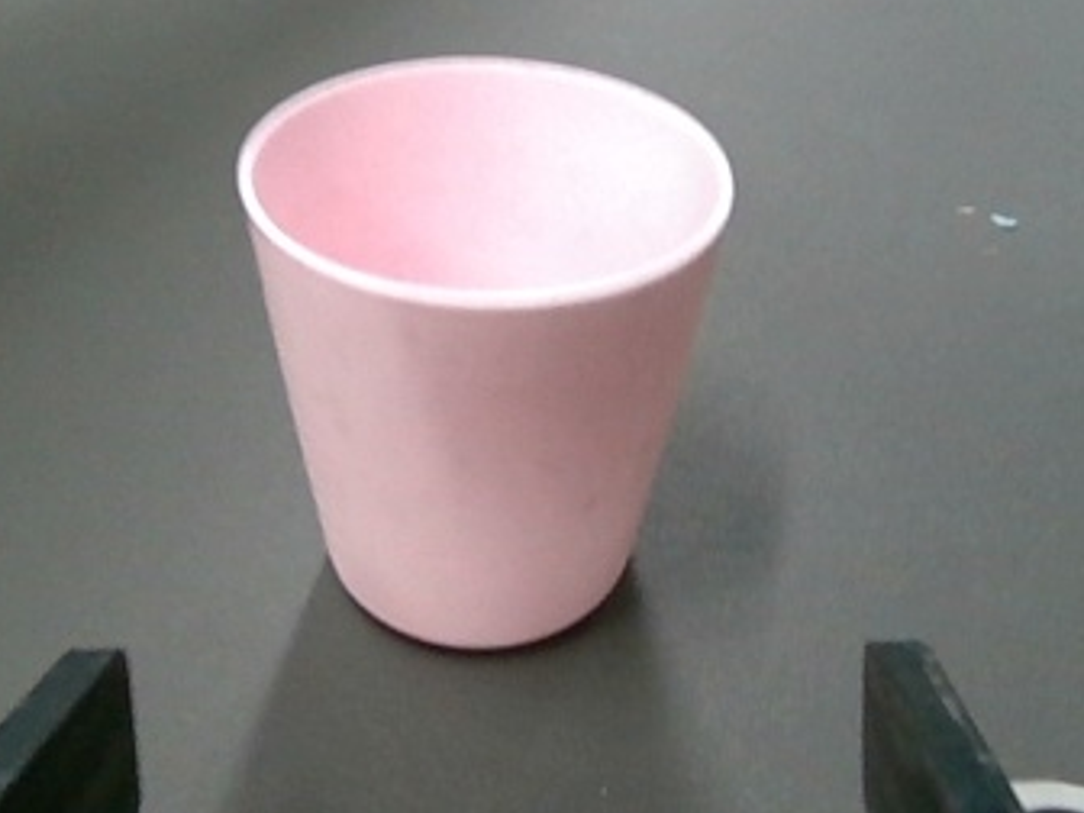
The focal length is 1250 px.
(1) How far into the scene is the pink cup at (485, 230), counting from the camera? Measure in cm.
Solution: 23.0 cm.
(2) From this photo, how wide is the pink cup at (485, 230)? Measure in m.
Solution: 0.065 m.
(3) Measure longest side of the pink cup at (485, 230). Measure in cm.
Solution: 10.1 cm.
